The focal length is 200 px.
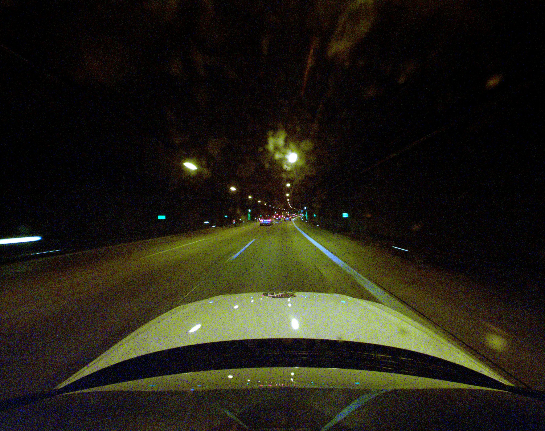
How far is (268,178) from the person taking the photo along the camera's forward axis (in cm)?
1964

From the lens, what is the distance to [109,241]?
479 inches

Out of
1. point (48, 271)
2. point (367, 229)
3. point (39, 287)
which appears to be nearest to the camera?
point (39, 287)

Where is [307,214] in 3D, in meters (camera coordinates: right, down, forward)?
(8.04, 0.08, 52.79)

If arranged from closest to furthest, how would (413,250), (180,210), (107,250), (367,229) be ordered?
(413,250) → (107,250) → (367,229) → (180,210)

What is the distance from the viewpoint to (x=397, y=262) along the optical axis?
6.32m

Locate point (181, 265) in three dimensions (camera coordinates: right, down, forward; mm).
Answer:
(-2952, 1569, 6370)

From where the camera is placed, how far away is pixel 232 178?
1863 centimetres

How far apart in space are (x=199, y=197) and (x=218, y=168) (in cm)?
1261

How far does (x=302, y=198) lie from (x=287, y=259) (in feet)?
128

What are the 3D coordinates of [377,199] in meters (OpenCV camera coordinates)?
(5.77, -0.85, 11.66)

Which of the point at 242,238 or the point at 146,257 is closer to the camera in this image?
the point at 146,257

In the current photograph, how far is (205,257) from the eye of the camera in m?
7.56

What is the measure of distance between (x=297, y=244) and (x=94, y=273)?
7934 millimetres

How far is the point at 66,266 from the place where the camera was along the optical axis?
20.9ft

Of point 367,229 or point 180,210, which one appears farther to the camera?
point 180,210

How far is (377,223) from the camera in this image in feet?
38.9

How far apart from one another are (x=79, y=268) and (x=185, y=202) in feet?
56.8

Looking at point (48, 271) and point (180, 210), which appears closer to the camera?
point (48, 271)

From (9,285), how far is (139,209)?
1160 cm

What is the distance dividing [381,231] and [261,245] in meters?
6.74

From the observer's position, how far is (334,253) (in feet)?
26.1

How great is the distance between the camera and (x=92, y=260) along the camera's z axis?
7.23 metres
